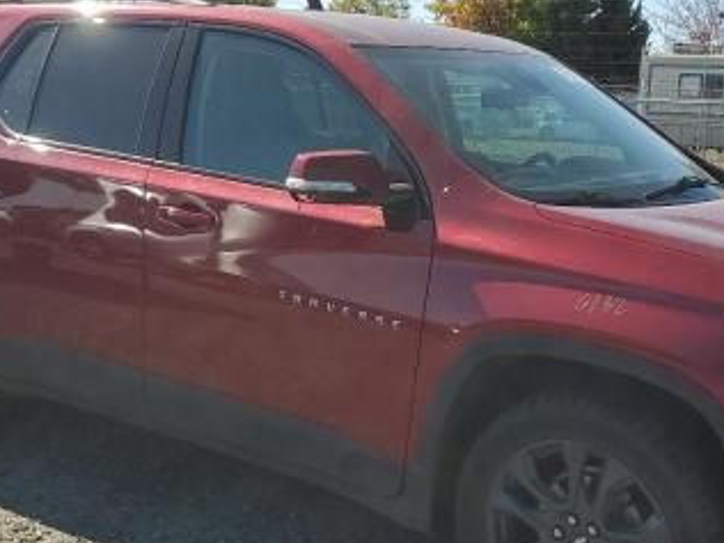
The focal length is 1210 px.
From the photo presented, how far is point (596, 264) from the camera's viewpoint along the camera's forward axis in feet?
10.2

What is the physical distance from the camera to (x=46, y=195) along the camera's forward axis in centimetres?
440

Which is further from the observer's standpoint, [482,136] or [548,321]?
[482,136]

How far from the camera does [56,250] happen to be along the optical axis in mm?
4373

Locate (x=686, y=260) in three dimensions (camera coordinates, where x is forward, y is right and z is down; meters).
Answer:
(3.02, 0.82, -0.03)

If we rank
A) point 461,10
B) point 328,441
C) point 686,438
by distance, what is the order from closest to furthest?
1. point 686,438
2. point 328,441
3. point 461,10

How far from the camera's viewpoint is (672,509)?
9.78 ft

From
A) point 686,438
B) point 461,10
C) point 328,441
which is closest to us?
point 686,438

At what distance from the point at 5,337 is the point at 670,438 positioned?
2.67 metres

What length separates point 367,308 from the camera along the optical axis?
351cm

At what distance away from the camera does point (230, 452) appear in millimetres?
4001

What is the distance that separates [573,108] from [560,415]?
4.68 feet

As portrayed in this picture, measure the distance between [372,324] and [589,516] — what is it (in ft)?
2.74

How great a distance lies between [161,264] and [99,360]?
20.0 inches

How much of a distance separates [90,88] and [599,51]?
141 ft

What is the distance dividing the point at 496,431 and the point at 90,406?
174 cm

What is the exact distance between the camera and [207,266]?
12.8 feet

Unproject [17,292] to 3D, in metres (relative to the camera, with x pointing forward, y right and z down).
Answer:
(4.54, -1.27, 0.08)

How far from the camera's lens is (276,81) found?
4.00 m

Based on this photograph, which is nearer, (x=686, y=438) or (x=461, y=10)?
(x=686, y=438)

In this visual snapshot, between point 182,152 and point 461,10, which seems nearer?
point 182,152

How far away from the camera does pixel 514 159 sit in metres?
3.64

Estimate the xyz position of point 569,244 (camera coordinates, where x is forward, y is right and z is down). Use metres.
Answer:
(3.19, 0.55, -0.07)
